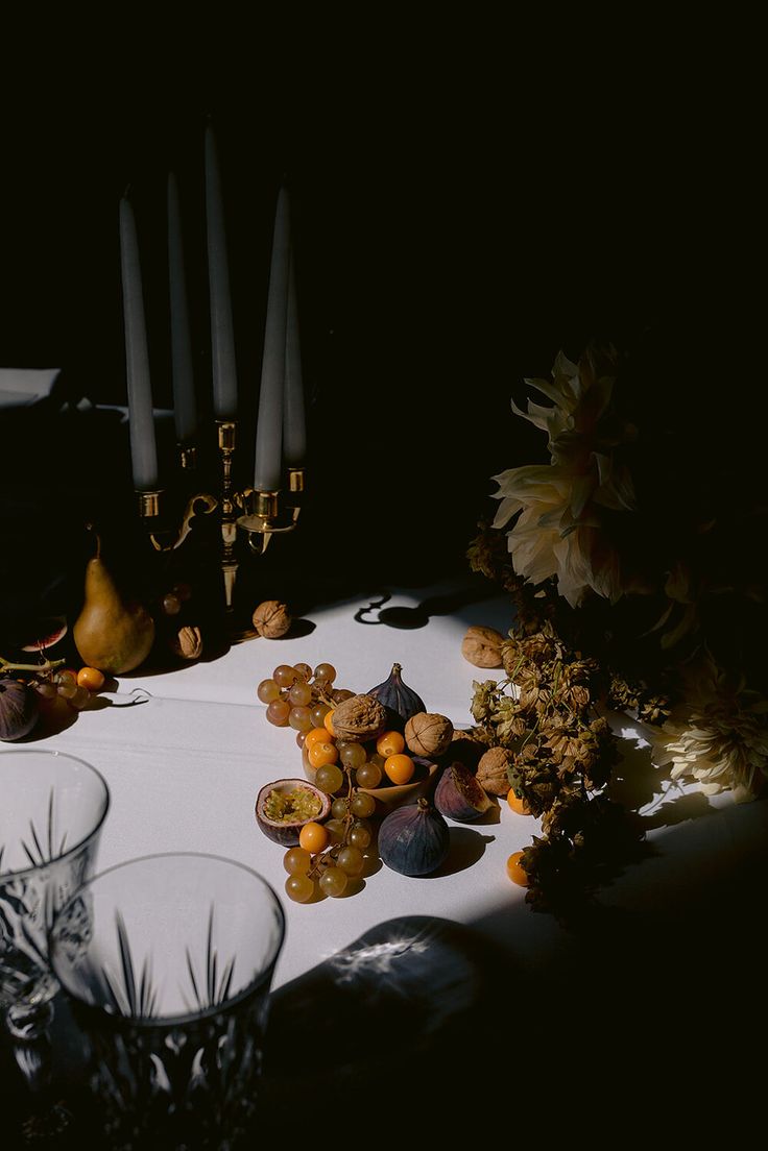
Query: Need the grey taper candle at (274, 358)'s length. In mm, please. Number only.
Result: 232
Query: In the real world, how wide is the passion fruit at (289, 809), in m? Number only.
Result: 0.050
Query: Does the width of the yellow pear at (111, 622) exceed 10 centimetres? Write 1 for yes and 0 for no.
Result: 0
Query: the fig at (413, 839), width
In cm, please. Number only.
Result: 4.7
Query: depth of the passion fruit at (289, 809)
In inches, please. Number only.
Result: 32.1
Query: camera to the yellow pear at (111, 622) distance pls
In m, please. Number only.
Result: 0.948
